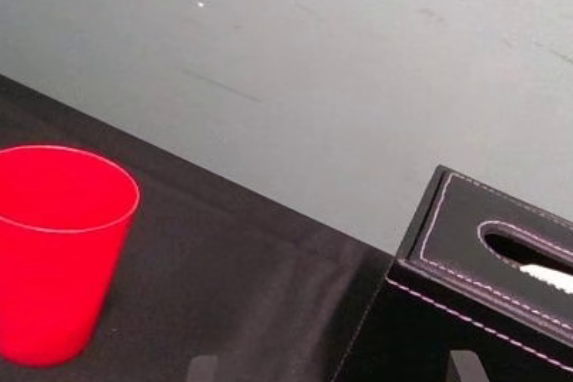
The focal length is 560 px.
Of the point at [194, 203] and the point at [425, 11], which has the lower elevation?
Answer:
The point at [194, 203]
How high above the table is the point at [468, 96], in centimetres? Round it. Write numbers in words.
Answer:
Seven centimetres
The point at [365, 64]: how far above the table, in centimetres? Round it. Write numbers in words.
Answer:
Six centimetres
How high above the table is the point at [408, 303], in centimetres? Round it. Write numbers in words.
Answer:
Eight centimetres
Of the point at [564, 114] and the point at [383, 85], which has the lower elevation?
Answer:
The point at [383, 85]
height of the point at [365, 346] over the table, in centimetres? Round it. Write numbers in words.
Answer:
Five centimetres
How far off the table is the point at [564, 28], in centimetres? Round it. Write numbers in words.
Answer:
Seventeen centimetres
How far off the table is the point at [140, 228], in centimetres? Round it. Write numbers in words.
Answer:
Zero centimetres
